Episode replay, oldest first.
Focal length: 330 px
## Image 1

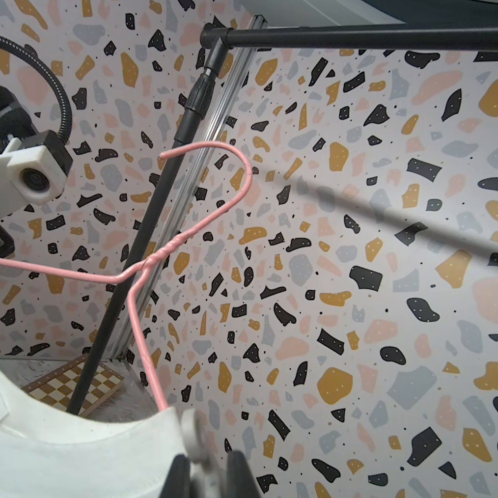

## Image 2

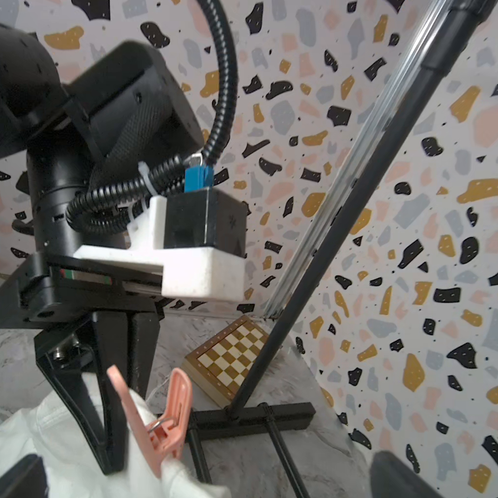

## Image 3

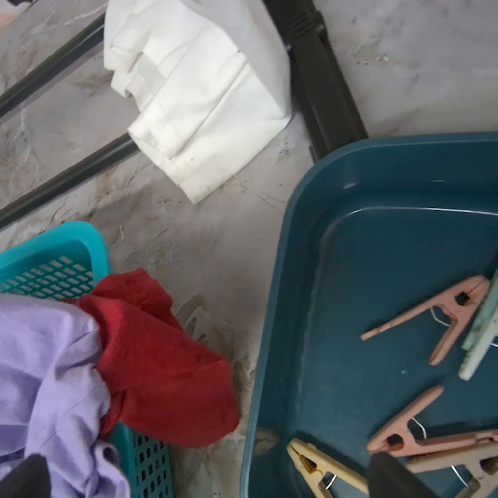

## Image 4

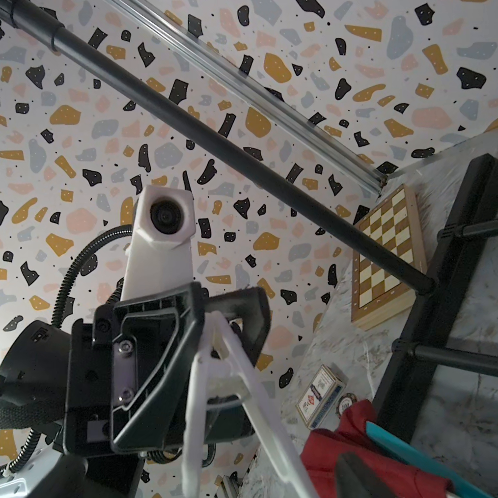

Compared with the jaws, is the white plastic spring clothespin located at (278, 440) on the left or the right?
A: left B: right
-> B: right
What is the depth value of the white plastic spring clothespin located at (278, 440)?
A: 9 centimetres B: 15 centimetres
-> A: 9 centimetres
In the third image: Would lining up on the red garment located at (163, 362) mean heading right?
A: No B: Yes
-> A: No
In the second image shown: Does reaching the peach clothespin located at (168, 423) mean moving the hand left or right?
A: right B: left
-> B: left
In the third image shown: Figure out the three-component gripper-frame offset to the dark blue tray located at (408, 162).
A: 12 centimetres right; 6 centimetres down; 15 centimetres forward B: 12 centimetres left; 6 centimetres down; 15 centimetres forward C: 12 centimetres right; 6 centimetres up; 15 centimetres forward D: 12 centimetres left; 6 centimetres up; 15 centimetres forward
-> C: 12 centimetres right; 6 centimetres up; 15 centimetres forward
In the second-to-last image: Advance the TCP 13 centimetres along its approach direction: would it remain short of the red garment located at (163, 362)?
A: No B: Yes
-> A: No
